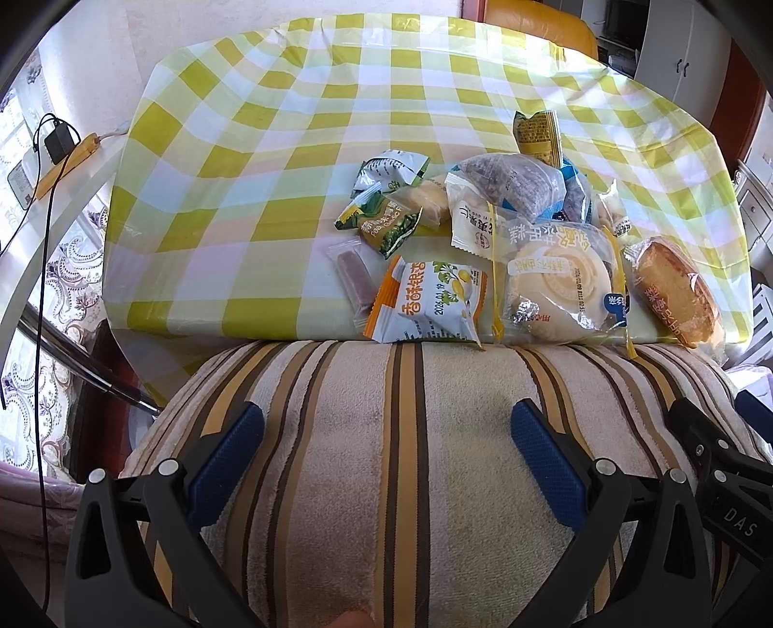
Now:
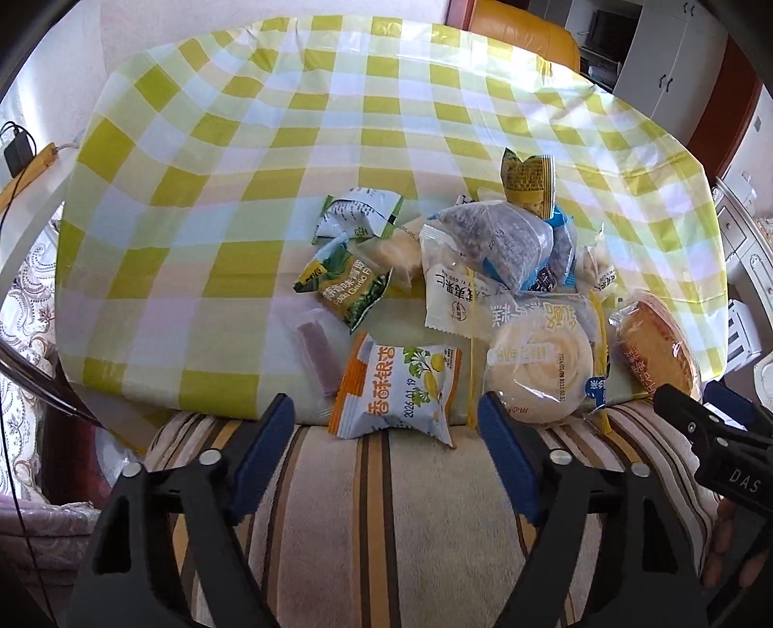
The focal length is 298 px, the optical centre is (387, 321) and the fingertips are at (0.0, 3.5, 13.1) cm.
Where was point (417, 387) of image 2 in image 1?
[446, 290]
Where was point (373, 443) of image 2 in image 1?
[406, 348]
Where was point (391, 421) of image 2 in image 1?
[422, 326]
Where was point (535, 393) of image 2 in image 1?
[556, 305]
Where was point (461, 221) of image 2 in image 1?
[480, 169]
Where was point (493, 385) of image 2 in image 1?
[515, 293]
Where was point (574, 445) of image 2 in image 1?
[604, 362]
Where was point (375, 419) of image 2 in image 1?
[408, 323]
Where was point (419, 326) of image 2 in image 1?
[447, 252]
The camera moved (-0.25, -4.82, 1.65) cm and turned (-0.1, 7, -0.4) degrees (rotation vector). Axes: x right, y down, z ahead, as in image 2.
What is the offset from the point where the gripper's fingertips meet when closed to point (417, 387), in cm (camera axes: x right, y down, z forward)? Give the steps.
In image 1: (446, 290)
Lens distortion: small
Corrected for the turn = (446, 290) rotated by (0.1, -7, 0.4) degrees = (409, 290)
Shift in y = 290 - 387 = -97 px
Pixels from centre = 290 - 321 = -31 px
Depth = (focal length * move down - pixels from centre * move ahead) / shift = (298 * (-4.82) - (-31) * 1.65) / (-97) = (-1436.36 - (-51.15)) / (-97) = -1385.21 / (-97) = 14.3 cm
Right of the camera = (x - centre x) * depth / focal length = (417 - 387) * 14.3 / 298 = 1.4 cm
Down from the camera = (y - centre y) * depth / focal length = (387 - 321) * 14.3 / 298 = 3.2 cm
From the fingertips = (right, down, depth) - fingertips = (1.4, 3.2, 14.3) - (0.0, 3.5, 13.1) = (1.4, -0.3, 1.2) cm
If I closed now, would that point be between the fingertips? maybe
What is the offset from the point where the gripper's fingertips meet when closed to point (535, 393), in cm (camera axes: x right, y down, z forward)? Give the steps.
In image 1: (556, 305)
Lens distortion: too large to triangulate
Depth by eye: about 14.1 cm
Right of the camera: about 7.8 cm
Down from the camera: about 3.8 cm
From the fingertips = (right, down, depth) - fingertips = (7.8, 3.8, 14.1) - (0.0, 3.5, 13.1) = (7.8, 0.3, 1.0) cm
If I closed now, would that point be between the fingertips? no
